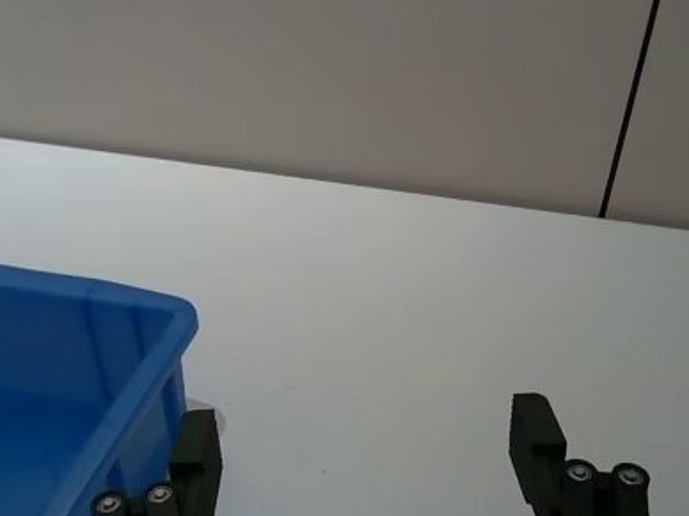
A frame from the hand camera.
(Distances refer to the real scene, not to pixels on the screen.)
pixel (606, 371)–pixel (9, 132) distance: 495 millimetres
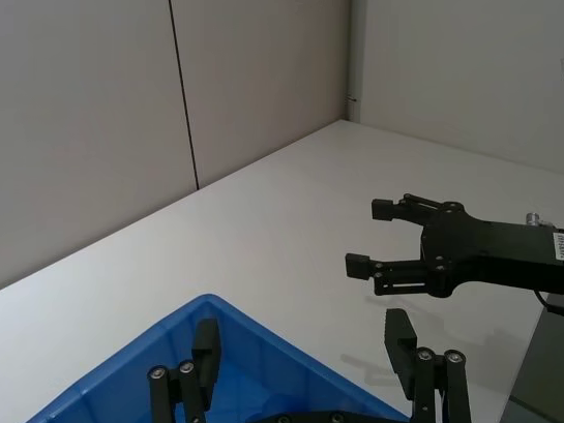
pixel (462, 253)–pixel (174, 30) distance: 463 millimetres
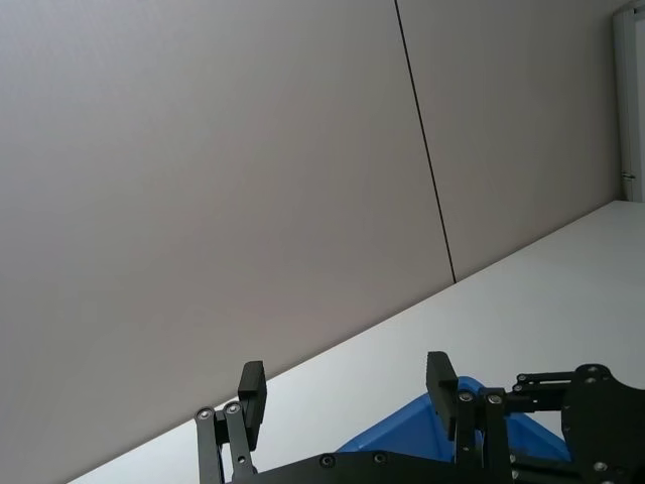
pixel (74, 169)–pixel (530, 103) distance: 684 millimetres
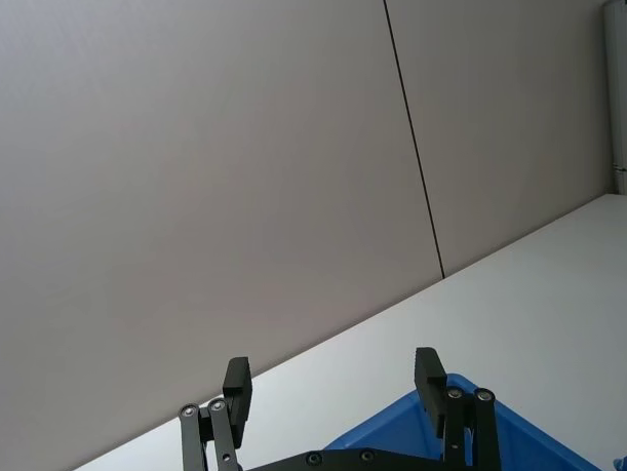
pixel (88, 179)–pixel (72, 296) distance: 132 millimetres
